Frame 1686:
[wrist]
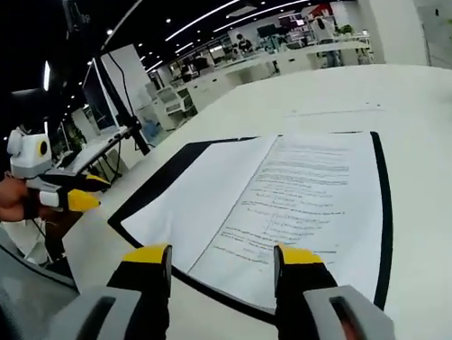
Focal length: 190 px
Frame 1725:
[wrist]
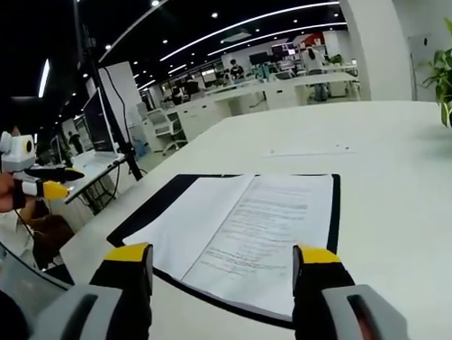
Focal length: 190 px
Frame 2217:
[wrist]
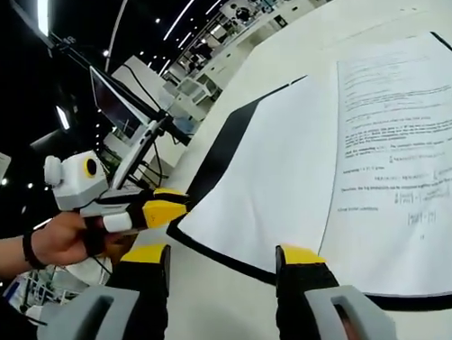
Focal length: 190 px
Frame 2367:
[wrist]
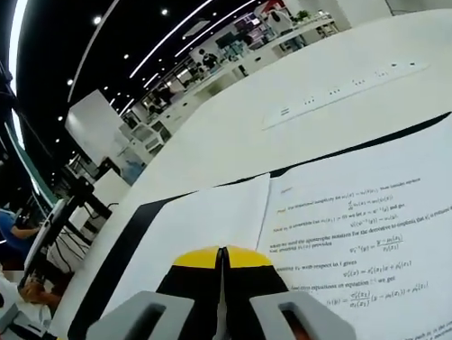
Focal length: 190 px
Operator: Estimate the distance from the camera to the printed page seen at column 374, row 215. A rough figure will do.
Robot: about 9 cm
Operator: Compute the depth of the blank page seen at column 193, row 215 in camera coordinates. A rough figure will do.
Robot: about 23 cm
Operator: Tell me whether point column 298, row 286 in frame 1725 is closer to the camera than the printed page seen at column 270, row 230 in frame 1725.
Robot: yes
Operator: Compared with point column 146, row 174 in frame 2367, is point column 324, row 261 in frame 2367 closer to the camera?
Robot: yes
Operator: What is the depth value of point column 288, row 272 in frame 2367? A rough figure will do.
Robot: about 10 cm
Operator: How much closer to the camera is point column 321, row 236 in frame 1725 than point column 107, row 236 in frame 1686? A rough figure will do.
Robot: 7 cm
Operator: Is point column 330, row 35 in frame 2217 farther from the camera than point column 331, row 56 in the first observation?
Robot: no
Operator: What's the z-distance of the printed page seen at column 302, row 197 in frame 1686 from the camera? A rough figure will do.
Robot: about 22 cm
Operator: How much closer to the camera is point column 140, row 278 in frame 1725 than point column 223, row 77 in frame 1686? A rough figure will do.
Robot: 237 cm
